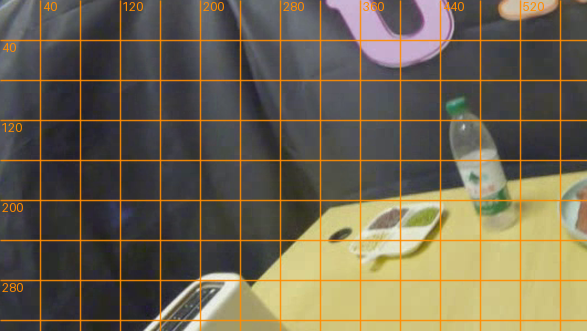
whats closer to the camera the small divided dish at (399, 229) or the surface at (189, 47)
The small divided dish at (399, 229).
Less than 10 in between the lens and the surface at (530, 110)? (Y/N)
N.
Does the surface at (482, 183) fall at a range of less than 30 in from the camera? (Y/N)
Y.
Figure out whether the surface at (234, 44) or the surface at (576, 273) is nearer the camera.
The surface at (576, 273).
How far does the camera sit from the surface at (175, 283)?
35.0 in.
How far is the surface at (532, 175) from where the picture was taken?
25.8 in.
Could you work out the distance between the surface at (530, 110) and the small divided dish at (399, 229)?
15.1 in.
